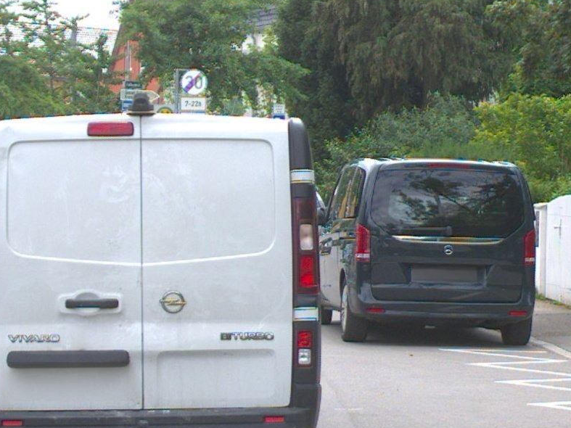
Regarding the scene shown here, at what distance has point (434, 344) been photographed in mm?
24418

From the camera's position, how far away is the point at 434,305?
24165mm

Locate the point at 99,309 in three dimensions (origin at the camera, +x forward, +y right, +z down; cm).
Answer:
(1210, -91, 46)

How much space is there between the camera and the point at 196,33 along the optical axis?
2235 inches

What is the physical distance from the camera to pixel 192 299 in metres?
12.2

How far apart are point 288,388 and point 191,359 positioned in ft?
1.62

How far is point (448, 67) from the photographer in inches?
2392

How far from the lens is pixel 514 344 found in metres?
24.7

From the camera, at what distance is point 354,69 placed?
6221 centimetres

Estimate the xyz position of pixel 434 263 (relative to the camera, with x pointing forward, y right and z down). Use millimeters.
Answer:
(24139, 1448, 479)

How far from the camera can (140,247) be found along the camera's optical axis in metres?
12.2

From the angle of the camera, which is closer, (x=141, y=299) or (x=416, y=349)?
(x=141, y=299)

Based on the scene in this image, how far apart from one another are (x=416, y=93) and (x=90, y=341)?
49.3m

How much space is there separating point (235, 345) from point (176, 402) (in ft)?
1.32

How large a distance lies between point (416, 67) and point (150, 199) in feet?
156

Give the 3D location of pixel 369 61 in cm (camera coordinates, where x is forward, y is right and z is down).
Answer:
(6004, 204, -367)

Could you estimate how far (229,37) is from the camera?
57.6m

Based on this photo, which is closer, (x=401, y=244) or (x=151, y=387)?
(x=151, y=387)

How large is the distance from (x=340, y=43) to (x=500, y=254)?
1506 inches

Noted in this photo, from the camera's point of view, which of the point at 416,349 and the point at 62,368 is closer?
the point at 62,368

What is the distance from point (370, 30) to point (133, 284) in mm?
48006
